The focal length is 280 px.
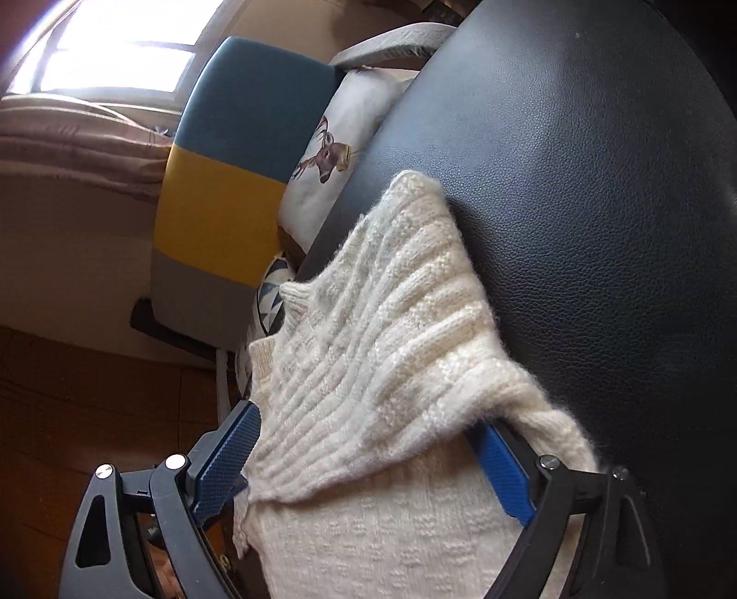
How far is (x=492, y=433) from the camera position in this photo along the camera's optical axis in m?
0.085

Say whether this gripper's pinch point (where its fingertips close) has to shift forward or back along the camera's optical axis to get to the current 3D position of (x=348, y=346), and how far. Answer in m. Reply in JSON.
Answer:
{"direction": "forward", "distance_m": 0.058}

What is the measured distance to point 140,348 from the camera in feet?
4.141

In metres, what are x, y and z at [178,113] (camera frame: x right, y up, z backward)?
(-0.675, 0.765, -0.662)

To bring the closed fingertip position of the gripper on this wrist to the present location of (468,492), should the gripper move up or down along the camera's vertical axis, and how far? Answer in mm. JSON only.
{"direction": "down", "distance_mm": 40}

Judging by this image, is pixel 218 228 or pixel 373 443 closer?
pixel 373 443

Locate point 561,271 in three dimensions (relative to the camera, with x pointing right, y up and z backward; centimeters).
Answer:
(8.7, 2.2, -10.1)

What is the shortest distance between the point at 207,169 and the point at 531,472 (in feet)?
2.981

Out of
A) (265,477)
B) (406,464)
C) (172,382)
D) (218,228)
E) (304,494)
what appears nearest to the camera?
(406,464)

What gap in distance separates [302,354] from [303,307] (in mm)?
47

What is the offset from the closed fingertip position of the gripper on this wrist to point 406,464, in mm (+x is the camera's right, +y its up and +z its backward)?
(23, -41, -10)

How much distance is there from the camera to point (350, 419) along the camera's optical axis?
0.554ft

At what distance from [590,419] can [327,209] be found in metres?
0.582

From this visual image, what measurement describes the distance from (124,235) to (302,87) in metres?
0.950

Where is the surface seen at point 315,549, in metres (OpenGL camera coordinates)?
(-0.042, -0.206, -0.194)

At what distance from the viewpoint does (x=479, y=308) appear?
114 mm

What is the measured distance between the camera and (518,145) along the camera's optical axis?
121 millimetres

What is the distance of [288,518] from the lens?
9.79 inches

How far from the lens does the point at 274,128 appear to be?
614mm

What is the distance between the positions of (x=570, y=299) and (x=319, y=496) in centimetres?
22.4

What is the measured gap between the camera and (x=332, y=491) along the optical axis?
0.190 meters

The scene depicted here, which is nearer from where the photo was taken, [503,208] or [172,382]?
[503,208]

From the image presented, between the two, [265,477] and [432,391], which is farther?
[265,477]

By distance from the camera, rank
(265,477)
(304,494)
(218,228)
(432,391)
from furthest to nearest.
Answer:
1. (218,228)
2. (265,477)
3. (304,494)
4. (432,391)

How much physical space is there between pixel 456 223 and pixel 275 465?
0.939ft

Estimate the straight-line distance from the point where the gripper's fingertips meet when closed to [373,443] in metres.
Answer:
0.032

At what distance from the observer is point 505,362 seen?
0.312 ft
